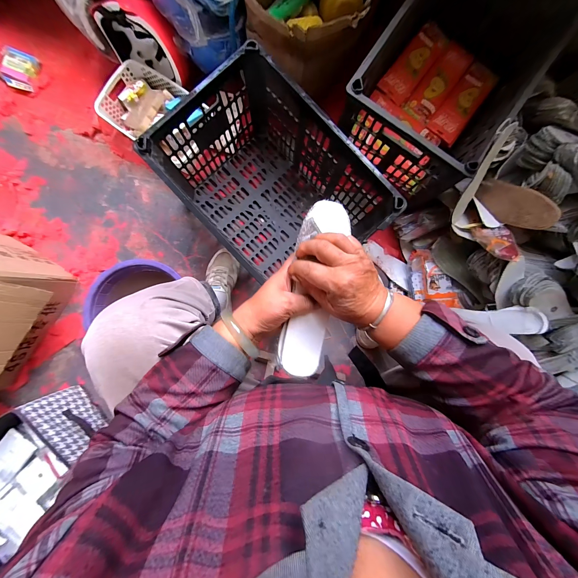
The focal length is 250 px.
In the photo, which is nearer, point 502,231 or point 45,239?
point 502,231

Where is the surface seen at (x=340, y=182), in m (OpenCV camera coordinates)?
(0.138, -0.282, 0.654)

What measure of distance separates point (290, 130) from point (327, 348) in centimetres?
63.9

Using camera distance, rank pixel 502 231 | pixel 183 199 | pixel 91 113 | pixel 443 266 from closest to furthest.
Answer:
pixel 183 199 → pixel 502 231 → pixel 443 266 → pixel 91 113

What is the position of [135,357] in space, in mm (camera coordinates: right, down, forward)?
(-188, 84, 303)

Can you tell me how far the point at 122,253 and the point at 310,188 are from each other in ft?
2.053

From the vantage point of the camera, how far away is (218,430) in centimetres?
23.0

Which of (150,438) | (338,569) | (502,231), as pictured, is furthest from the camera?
(502,231)

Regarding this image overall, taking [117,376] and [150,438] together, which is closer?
[150,438]

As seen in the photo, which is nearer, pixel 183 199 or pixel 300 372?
pixel 300 372

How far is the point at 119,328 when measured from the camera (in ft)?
0.995

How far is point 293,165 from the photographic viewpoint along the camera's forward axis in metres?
0.782

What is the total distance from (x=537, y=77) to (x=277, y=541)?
36.57 inches

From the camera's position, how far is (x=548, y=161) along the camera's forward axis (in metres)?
0.577

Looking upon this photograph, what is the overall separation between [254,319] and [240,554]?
197mm

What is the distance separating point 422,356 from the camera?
283mm

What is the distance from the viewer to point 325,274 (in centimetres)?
27.5

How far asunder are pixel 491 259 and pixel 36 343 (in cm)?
128.8

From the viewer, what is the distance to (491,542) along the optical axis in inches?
5.63

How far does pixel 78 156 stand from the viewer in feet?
2.568

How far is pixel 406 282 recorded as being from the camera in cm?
77.3

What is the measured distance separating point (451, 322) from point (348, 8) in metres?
0.783

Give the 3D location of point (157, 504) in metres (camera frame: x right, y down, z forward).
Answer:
(-0.095, 0.156, 0.179)
